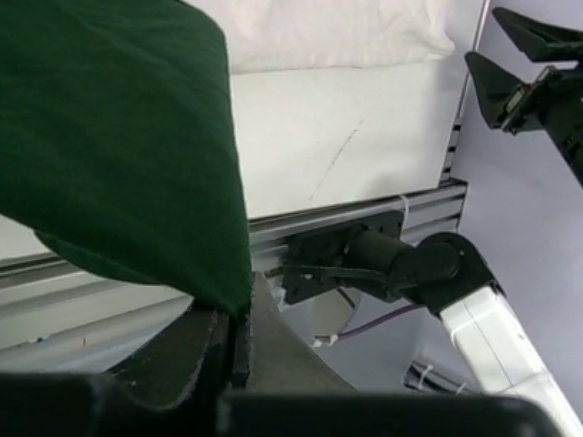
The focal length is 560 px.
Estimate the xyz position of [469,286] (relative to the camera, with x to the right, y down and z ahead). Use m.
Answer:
(0.154, 0.059, 0.492)

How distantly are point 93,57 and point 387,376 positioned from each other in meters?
0.69

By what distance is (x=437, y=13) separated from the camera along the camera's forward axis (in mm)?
595

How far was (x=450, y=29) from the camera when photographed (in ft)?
2.08

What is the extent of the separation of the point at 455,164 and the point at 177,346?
0.77 metres

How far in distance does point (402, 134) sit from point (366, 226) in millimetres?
114

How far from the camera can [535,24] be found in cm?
54.5

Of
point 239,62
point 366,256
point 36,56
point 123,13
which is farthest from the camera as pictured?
point 366,256

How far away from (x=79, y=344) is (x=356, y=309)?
363mm

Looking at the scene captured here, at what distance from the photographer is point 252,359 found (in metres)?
0.09

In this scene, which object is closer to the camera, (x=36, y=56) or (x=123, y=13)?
(x=36, y=56)

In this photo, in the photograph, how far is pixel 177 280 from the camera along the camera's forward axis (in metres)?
0.14

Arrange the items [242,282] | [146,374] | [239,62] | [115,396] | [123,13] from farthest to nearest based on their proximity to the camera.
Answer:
1. [239,62]
2. [123,13]
3. [242,282]
4. [146,374]
5. [115,396]

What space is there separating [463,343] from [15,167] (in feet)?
1.33

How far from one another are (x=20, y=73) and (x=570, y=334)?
0.75m

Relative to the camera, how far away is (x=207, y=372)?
0.08 meters

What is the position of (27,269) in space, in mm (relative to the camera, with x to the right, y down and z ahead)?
(-156, 30, 324)

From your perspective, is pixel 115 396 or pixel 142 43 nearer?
pixel 115 396

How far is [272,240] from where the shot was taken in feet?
1.63

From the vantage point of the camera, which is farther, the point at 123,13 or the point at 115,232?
the point at 123,13

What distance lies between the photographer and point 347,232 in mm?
572

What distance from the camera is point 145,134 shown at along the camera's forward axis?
19.0 cm

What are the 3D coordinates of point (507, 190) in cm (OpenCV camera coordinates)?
(29.3, -3.8, 77.1)
